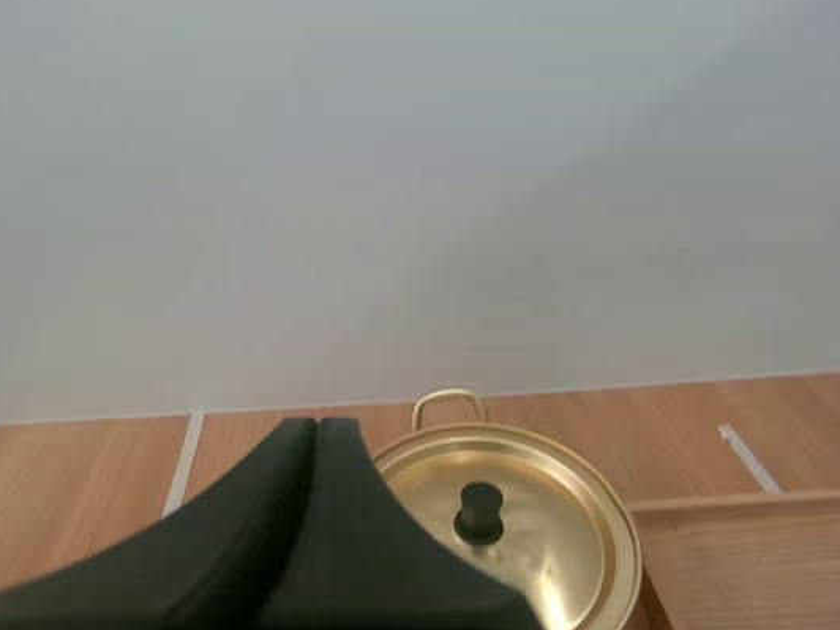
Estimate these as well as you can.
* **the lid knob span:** 0.03 m
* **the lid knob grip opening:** 0.02 m
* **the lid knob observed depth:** 0.33 m
